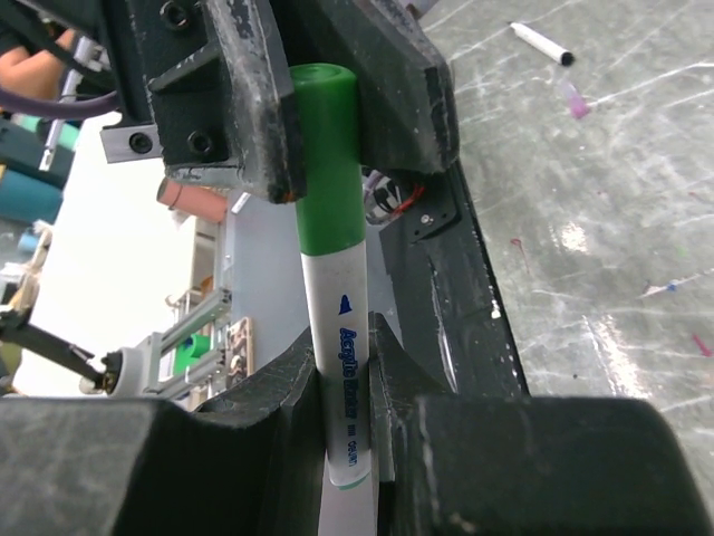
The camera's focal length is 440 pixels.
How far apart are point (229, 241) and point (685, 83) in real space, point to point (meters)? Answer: The distance is about 0.777 meters.
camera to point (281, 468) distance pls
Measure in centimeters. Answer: Point (281, 468) sits about 6.2 centimeters away.
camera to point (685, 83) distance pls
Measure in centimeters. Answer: The depth is 35.1 centimeters.
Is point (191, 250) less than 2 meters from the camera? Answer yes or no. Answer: no
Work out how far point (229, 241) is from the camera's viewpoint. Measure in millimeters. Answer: Close to 901 millimeters.
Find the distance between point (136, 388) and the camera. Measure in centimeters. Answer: Roughly 90.5 centimeters from the viewpoint.
